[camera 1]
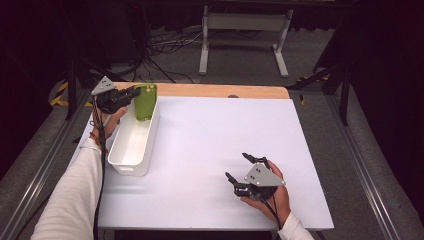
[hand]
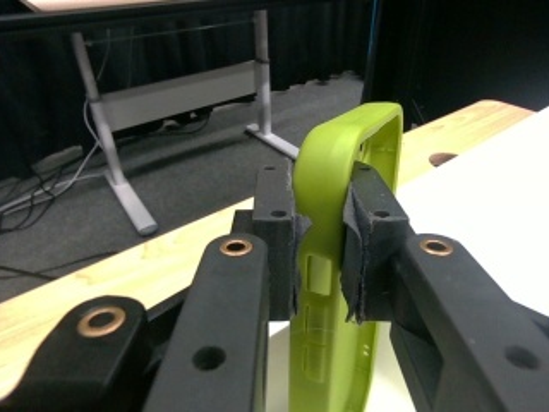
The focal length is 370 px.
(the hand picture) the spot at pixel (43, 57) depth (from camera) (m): 1.51
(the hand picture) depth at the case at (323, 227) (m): 0.10
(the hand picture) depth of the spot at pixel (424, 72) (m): 1.44
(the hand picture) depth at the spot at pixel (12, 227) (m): 1.45
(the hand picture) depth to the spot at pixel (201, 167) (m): 1.72
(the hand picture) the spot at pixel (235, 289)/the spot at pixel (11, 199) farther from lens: spot at pixel (11, 199)
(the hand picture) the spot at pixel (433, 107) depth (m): 1.46
